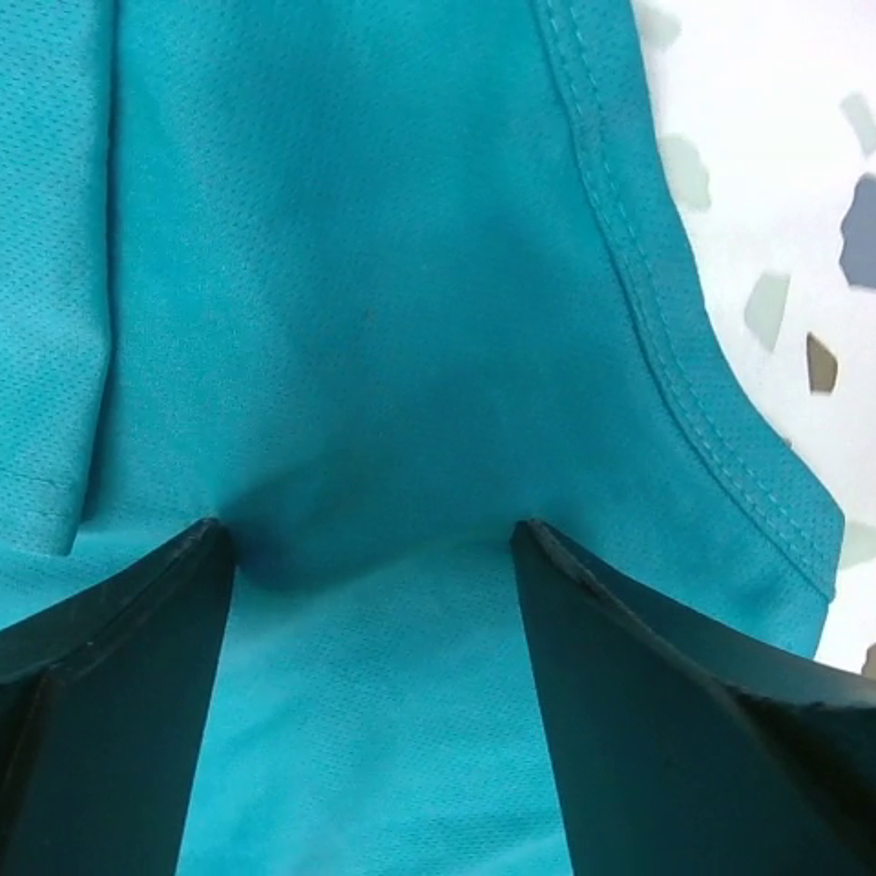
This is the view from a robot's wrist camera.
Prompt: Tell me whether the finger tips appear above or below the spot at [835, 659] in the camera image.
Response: Above

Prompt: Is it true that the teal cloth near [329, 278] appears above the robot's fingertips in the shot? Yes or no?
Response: Yes

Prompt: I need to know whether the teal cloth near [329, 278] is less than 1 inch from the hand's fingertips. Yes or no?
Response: No

